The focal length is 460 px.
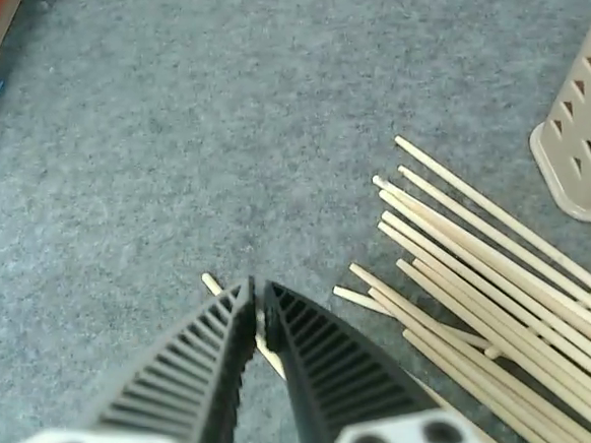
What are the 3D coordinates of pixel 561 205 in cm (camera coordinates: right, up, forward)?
(15.4, 0.9, 26.8)

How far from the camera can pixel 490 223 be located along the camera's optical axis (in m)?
0.270

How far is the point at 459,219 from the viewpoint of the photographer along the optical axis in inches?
10.77

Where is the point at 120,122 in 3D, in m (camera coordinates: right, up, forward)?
(-0.136, 0.077, 0.355)

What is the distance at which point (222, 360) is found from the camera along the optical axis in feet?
0.319

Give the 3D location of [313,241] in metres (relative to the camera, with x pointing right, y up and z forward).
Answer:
(0.011, -0.012, 0.284)

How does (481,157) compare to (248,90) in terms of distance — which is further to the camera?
(248,90)

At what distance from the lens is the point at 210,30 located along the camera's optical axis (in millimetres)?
386

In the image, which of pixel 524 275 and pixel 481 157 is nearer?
pixel 524 275

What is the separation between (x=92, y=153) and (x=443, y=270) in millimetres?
263

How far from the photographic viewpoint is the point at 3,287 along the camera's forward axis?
30.4 centimetres

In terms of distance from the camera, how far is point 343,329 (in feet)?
0.360

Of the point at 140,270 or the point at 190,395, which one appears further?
the point at 140,270

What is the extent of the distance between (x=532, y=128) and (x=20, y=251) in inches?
13.78

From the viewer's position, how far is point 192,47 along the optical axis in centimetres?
38.1

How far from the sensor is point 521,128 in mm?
297

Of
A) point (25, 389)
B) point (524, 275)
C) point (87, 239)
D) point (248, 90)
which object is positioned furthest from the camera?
point (248, 90)

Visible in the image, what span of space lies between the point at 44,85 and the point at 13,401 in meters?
0.255

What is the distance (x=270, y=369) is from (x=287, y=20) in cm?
27.5

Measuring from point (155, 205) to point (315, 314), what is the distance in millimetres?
224

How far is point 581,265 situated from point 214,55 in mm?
297

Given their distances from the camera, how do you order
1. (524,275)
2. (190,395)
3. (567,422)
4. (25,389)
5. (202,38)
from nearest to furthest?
1. (190,395)
2. (567,422)
3. (524,275)
4. (25,389)
5. (202,38)

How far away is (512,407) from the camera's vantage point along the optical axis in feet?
0.729
